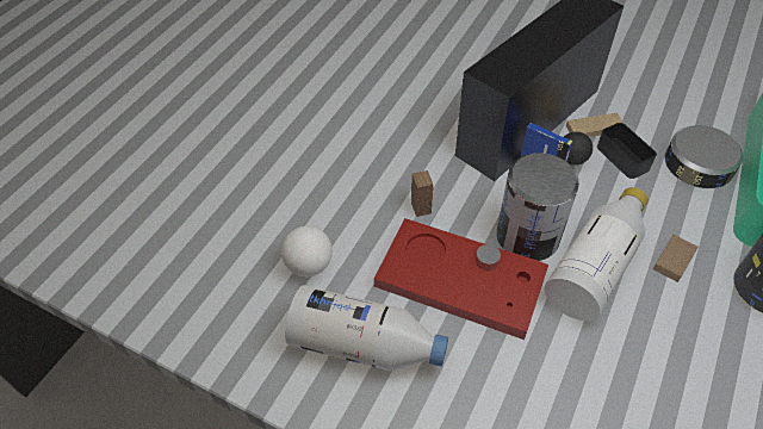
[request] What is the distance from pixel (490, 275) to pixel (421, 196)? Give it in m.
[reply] 0.124 m
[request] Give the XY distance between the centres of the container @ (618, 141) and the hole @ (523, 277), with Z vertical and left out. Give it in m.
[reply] 0.250 m
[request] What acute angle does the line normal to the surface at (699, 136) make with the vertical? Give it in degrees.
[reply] 0 degrees
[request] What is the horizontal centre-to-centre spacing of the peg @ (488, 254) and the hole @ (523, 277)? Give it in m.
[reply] 0.043 m
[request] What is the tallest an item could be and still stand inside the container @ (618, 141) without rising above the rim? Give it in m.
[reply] 0.026 m
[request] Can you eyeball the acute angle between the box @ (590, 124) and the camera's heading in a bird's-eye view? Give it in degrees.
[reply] 80 degrees
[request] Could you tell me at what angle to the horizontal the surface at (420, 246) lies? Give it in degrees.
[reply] 0 degrees
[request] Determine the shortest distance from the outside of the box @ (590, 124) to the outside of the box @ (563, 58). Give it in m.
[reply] 0.007 m
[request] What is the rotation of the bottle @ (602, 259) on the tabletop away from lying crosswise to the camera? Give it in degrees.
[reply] 54 degrees
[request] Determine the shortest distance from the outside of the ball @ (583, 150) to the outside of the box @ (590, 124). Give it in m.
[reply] 0.017 m
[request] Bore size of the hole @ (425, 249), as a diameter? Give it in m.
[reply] 0.046 m
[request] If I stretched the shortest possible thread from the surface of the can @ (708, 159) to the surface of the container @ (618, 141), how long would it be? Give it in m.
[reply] 0.020 m
